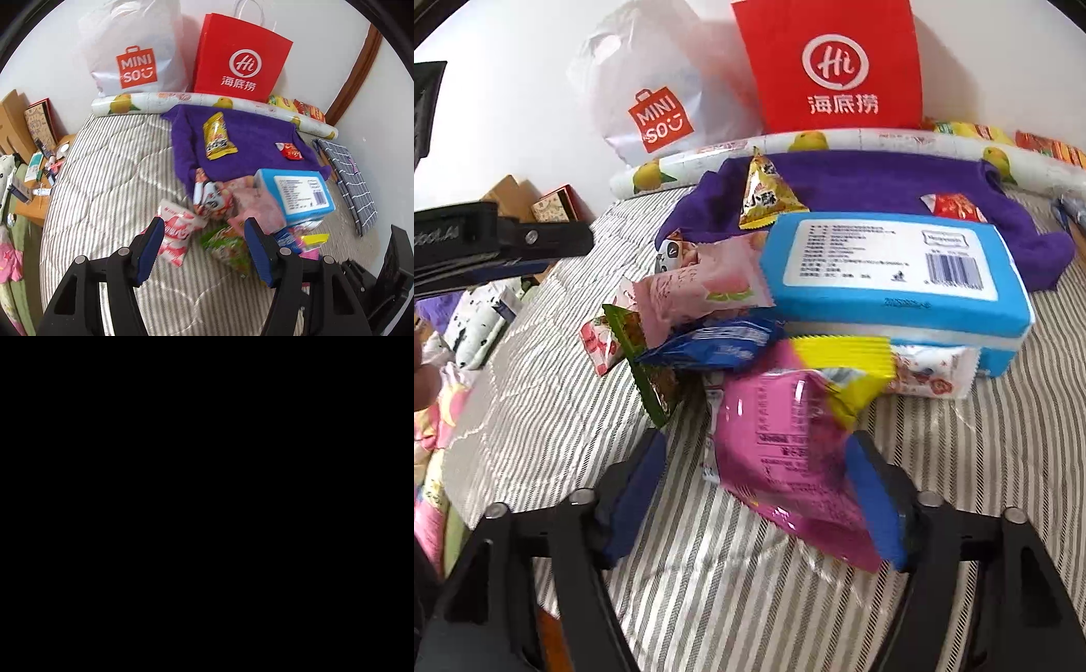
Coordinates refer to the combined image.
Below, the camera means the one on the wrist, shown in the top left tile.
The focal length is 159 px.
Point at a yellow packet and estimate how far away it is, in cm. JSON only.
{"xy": [217, 137], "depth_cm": 28.3}
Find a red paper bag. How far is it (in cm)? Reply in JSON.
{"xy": [241, 57], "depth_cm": 29.8}
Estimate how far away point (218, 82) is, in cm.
36.1
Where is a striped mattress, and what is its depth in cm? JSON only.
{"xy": [109, 181], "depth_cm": 23.3}
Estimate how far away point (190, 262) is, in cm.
18.7
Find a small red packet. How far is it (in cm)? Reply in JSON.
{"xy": [291, 151], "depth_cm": 33.5}
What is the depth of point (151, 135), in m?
0.312
